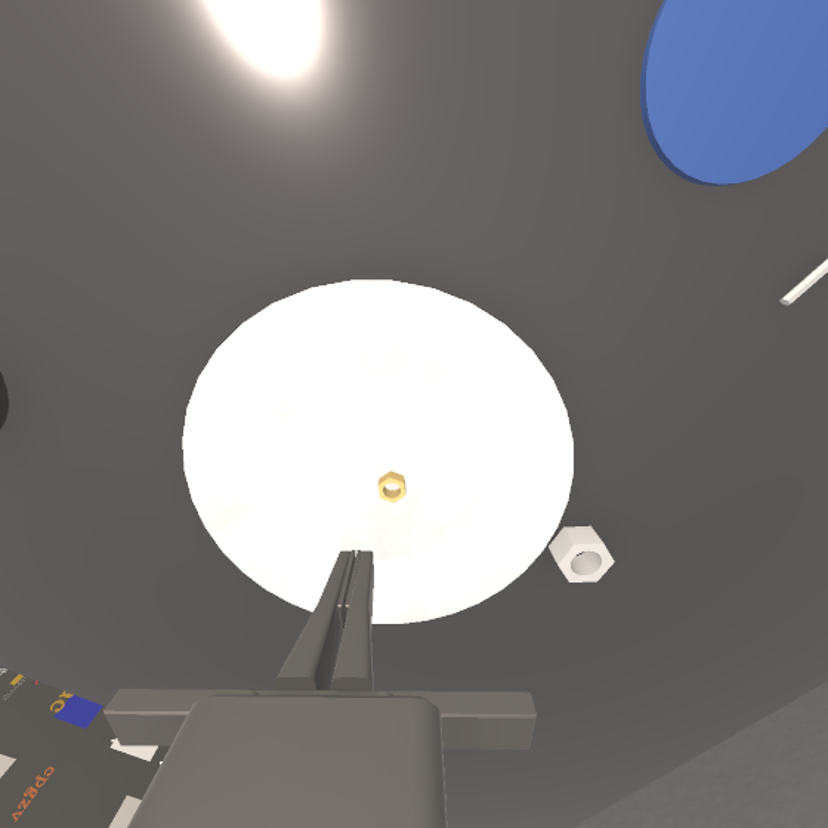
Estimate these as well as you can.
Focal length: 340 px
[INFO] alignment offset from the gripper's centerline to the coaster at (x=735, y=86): right 6.4 in, then up 7.5 in
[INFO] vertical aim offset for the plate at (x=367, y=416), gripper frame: up 1.5 in
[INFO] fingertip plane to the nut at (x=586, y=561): 2.8 in
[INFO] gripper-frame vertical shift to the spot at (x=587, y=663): down 7.2 in
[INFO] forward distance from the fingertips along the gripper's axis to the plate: 2.9 in
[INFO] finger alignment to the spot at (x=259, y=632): left 3.9 in, then down 5.8 in
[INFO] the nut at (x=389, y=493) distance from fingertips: 2.8 in
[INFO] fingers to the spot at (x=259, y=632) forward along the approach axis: 3.0 in
